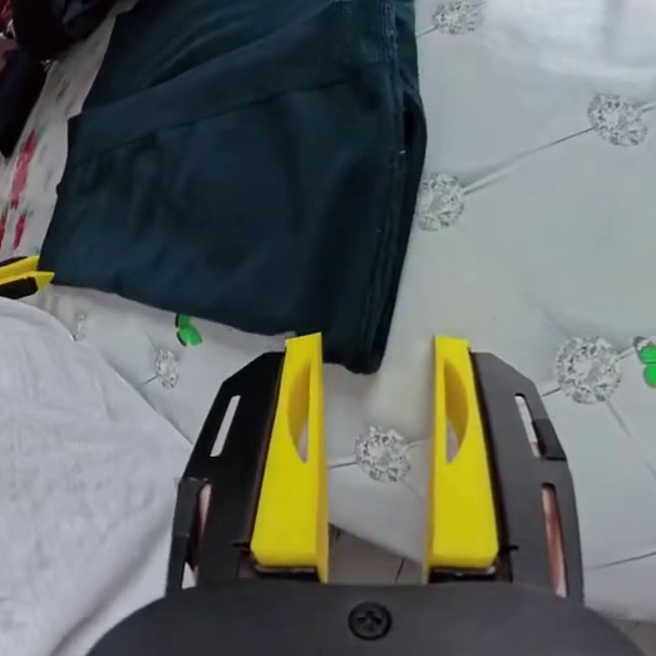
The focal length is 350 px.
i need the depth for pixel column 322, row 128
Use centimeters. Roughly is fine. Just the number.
20

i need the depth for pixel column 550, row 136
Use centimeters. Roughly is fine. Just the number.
15

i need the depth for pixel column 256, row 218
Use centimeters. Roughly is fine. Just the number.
23

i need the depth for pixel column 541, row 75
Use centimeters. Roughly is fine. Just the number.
15

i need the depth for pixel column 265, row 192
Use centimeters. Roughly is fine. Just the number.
23

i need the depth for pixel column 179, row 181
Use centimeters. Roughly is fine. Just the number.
26

